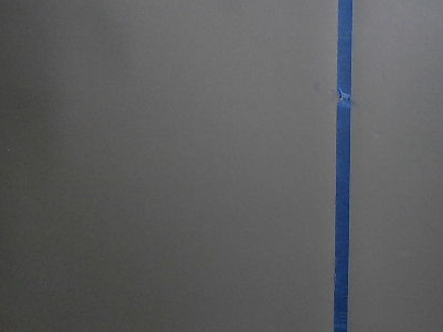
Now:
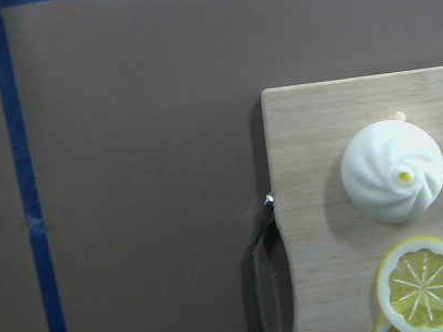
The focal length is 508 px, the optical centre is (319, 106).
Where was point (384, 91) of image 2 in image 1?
out of view
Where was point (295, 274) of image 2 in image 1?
out of view
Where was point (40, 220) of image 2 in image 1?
[349, 95]
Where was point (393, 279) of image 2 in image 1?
out of view
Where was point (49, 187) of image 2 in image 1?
[362, 69]
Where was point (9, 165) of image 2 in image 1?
[333, 43]
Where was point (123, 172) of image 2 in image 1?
[425, 69]
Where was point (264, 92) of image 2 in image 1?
out of view
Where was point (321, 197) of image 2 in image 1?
out of view
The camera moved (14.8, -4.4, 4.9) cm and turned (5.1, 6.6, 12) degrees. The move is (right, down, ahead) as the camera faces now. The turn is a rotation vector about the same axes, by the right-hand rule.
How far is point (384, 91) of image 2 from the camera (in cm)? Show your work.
In image 1: out of view, so can't triangulate
Depth by eye ≈ 30.9 cm
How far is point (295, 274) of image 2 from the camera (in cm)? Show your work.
In image 1: out of view, so can't triangulate
Depth by eye ≈ 30.4 cm
